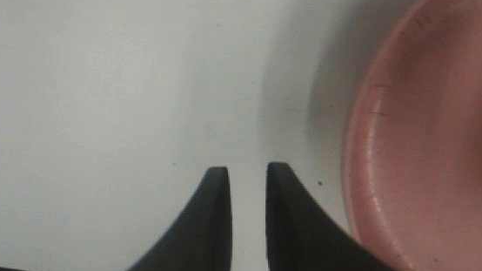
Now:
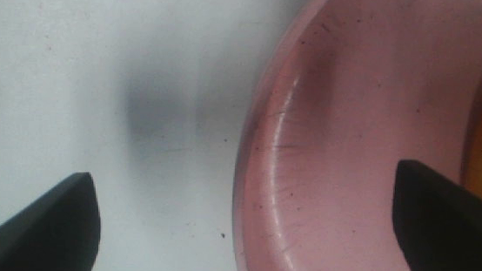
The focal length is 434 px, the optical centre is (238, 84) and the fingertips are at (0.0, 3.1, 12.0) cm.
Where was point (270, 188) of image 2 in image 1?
[368, 146]
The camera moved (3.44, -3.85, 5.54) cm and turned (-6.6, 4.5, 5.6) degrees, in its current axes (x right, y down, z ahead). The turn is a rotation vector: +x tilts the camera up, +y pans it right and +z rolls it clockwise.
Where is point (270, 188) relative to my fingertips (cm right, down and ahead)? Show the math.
Same point in image 1: (368, 146)
Lens distortion: small
Corrected for the turn = (368, 146) rotated by (6.6, -4.5, -5.6) degrees = (334, 84)
Shift in y = 84 - 188 = -104 px
Pixels from centre = 84 - 84 = 0 px
Depth = (focal length * move down - pixels from centre * move ahead) / shift = (434 * (-3.85) - 0 * 5.54) / (-104) = (-1670.9 - 0) / (-104) = -1670.9 / (-104) = 16.1 cm
Right of the camera = (x - centre x) * depth / focal length = (270 - 238) * 16.1 / 434 = 1.2 cm
Down from the camera = (y - centre y) * depth / focal length = (188 - 84) * 16.1 / 434 = 3.9 cm
Offset = (right, down, depth) - fingertips = (1.2, 3.9, 16.1) - (0.0, 3.1, 12.0) = (1.2, 0.8, 4.1) cm
Would closing now pinch that exact spot? no
